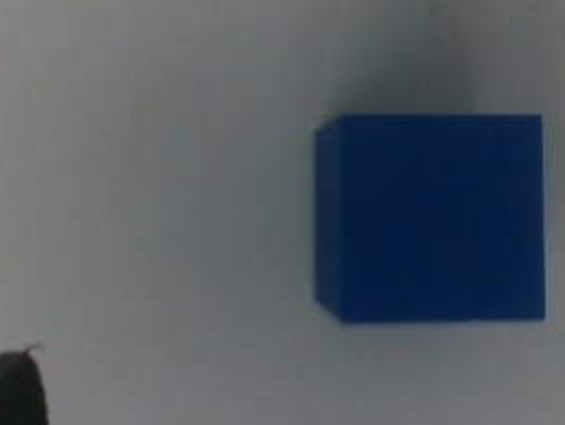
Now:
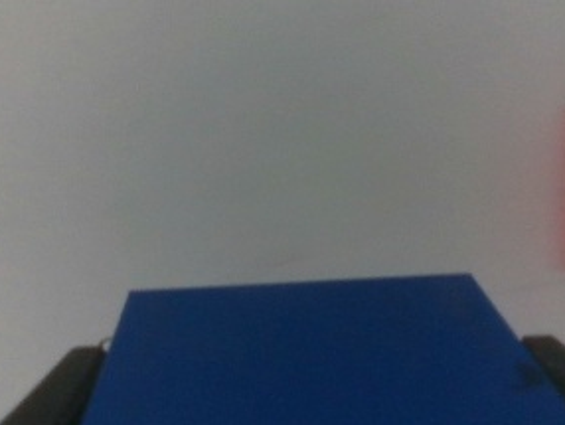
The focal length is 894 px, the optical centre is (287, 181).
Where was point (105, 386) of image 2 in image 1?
on the gripper
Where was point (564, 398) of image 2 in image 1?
on the gripper
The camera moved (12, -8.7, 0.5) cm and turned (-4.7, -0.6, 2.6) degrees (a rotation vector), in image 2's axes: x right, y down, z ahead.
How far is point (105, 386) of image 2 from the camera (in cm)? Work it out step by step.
In image 1: it moves with the camera, so can't triangulate
Depth by eye: about 10.7 cm
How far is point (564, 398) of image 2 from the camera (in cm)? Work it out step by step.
In image 1: it moves with the camera, so can't triangulate
Depth by eye: about 9.8 cm
